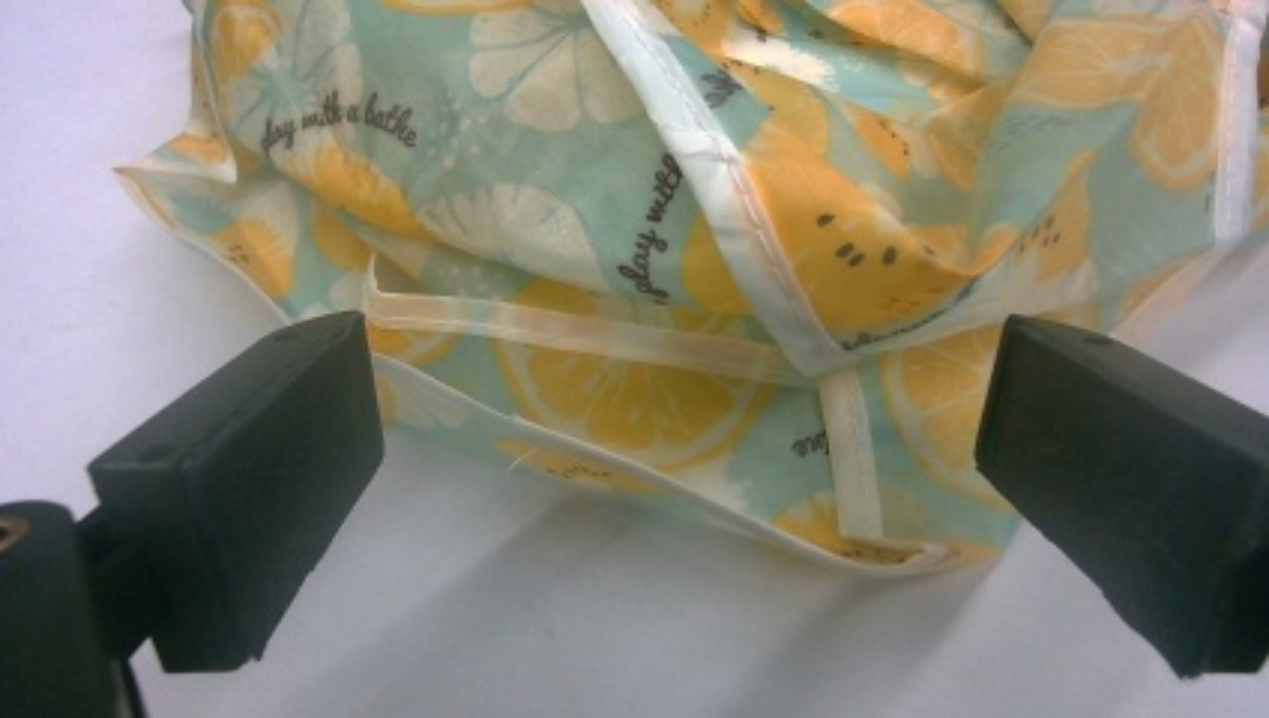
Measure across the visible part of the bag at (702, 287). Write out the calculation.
True size: about 19.1 cm
Endpoints: (258, 287), (1183, 287)
Size in pixels = 1183 - 258 = 925 px
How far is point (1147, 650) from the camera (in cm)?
10.8
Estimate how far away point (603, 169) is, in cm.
10.0
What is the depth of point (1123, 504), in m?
0.069
